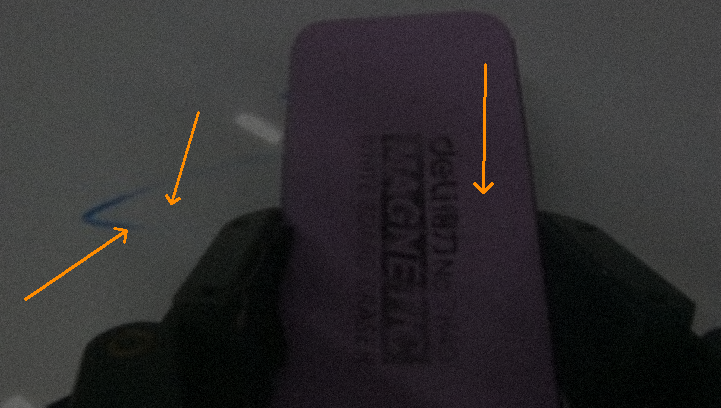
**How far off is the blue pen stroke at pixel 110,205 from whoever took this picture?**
Estimated at 5.5 inches.

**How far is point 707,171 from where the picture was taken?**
It's about 5.1 inches away.

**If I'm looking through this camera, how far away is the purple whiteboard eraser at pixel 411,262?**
The purple whiteboard eraser at pixel 411,262 sits about 3.4 inches away.

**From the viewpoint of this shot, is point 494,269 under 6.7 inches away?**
yes

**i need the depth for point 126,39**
It's about 6.4 inches away.

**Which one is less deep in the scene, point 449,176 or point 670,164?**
Point 449,176.

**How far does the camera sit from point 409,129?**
Somewhere near 3.7 inches.

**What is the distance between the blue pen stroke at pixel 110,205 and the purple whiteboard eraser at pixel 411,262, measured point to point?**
Looks like 3.7 inches.

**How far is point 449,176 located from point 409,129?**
~0.5 inches

